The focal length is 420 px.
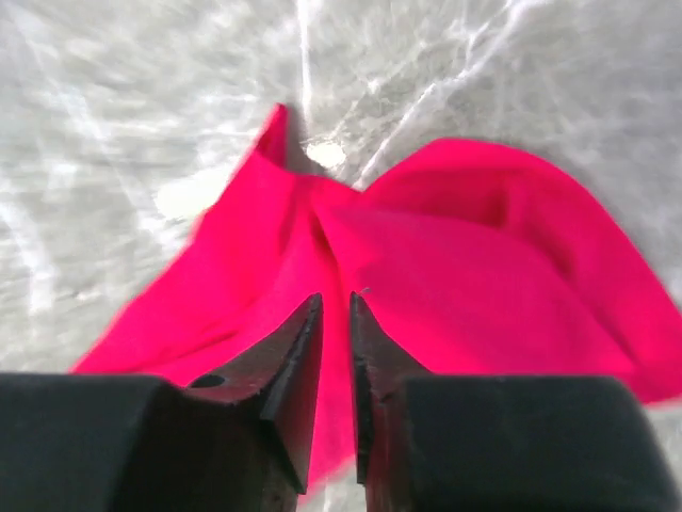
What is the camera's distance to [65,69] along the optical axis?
0.931 feet

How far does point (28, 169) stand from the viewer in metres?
0.310

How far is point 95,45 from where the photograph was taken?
275 mm

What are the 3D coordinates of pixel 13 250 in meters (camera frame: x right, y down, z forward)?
(-0.270, -0.003, 0.332)

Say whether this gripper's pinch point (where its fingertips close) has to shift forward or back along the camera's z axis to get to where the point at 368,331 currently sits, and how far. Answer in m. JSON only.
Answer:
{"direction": "back", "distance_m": 0.042}

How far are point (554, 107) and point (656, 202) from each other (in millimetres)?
81

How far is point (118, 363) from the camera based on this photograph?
32.9 centimetres

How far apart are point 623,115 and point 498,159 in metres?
0.071

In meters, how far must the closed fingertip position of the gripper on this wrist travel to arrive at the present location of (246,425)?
0.101

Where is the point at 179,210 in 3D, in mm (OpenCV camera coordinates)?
(-121, -31, 295)

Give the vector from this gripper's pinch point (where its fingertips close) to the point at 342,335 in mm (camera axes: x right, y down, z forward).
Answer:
(1, 35, 124)

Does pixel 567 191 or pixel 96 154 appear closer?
pixel 567 191

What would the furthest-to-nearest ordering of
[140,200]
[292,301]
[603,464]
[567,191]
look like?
[140,200] > [292,301] > [567,191] > [603,464]

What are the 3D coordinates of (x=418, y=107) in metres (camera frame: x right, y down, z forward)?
(0.041, -0.088, 0.249)

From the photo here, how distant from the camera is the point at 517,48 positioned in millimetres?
231

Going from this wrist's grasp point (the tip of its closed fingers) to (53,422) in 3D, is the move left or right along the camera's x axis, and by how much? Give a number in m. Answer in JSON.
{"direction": "left", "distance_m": 0.017}

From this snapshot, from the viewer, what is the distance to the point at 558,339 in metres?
0.250

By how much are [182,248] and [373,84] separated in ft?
0.574

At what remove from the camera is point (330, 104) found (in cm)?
25.8

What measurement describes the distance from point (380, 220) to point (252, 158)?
93 mm

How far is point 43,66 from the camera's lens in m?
0.286

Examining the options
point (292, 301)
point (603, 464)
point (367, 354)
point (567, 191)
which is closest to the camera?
point (603, 464)

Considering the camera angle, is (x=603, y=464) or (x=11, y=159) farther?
(x=11, y=159)

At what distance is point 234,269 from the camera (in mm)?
292

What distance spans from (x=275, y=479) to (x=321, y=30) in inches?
9.74

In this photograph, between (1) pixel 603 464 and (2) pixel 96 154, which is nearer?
(1) pixel 603 464

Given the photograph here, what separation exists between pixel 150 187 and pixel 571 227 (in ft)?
0.911
